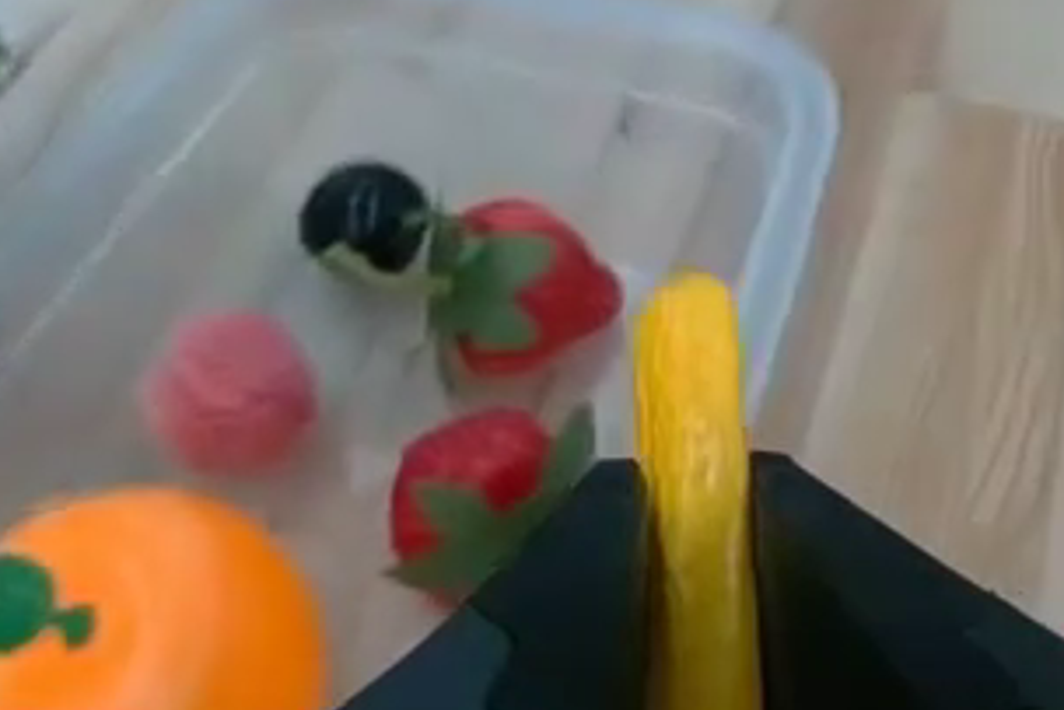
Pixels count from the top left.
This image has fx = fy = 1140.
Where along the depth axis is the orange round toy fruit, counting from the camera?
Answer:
143 mm.
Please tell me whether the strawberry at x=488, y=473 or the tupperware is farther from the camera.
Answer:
The tupperware.
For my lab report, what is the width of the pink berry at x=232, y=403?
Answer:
28 mm.
